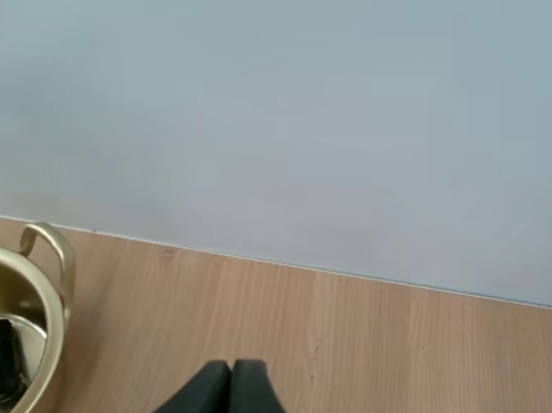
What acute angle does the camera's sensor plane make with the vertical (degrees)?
49 deg
